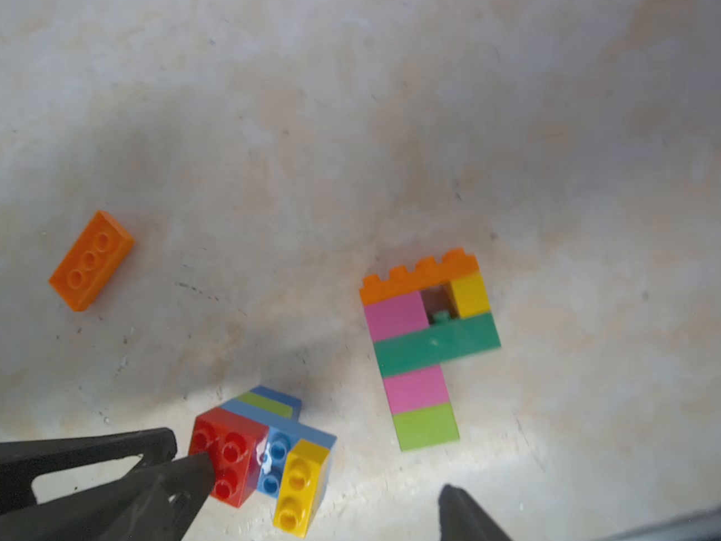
Q1. Give the along-axis distance from the fingertip plane to the orange brick at (104, 243). Report lengths in centimetres.
A1. About 18.7 centimeters

Q2. How far must the arm move sideways so the gripper is aligned with the orange brick at (104, 243) (centimetres)?
A2. Left: 14.7 centimeters

